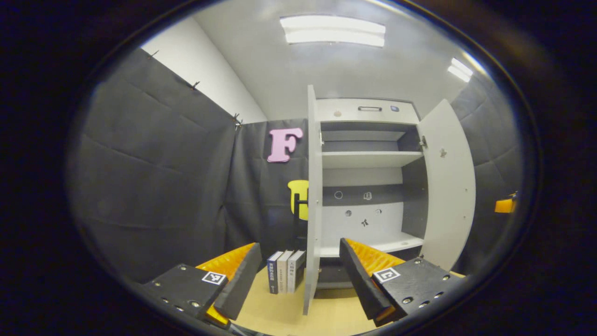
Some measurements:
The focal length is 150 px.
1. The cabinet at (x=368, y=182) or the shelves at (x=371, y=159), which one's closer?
The shelves
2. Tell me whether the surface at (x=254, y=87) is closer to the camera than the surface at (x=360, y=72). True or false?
False
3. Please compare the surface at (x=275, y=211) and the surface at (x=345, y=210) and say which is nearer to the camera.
The surface at (x=345, y=210)
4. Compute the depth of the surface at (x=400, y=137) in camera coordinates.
About 70.7 cm
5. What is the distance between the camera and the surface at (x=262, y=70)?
About 162.1 cm
